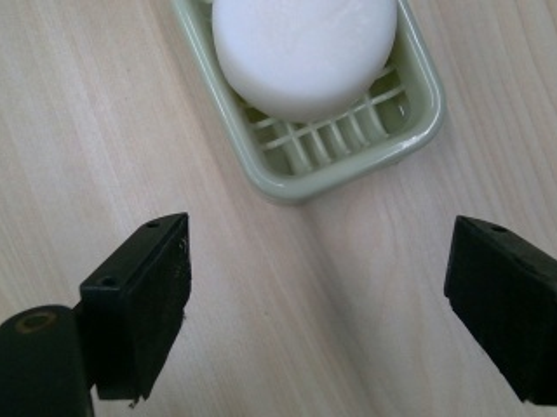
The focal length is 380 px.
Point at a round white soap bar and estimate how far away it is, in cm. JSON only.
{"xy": [303, 49], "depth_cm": 12.5}
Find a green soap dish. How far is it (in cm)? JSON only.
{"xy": [301, 158], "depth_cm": 16.2}
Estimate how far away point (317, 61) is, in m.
0.125
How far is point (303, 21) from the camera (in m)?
0.124
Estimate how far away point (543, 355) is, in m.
0.064
